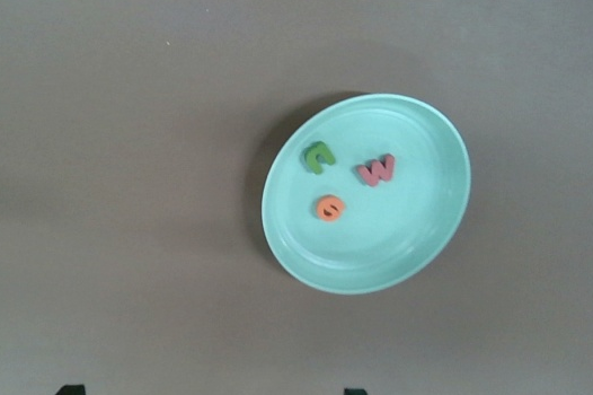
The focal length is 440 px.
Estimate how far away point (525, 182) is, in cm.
44.4
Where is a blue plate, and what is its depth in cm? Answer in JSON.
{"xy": [396, 225], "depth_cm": 44.5}
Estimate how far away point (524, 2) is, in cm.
36.6
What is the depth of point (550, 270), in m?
0.50
